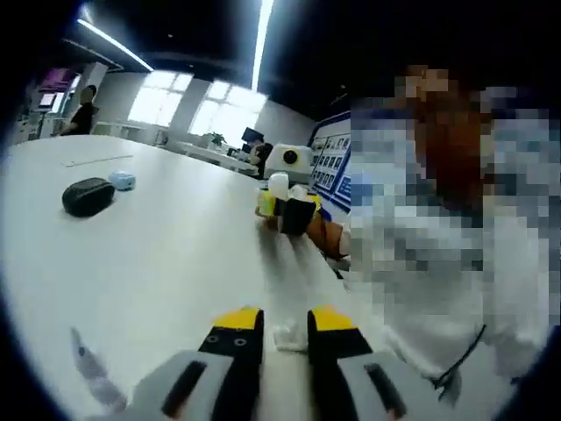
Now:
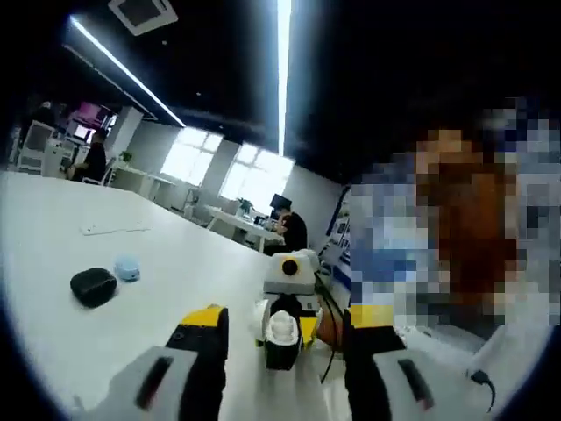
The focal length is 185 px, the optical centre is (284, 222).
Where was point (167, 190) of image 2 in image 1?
[136, 135]
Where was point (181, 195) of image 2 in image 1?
[150, 137]
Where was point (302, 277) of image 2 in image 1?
[301, 155]
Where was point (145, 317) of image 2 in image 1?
[144, 211]
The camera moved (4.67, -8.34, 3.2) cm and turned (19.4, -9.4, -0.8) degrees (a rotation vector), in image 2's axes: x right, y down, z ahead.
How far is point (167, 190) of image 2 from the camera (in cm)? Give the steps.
In image 1: (136, 135)
Lens distortion: too large to triangulate
Depth by eye ≈ 391.7 cm
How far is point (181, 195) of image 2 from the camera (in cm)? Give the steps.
In image 1: (150, 137)
Lens distortion: too large to triangulate
Depth by eye ≈ 397.8 cm
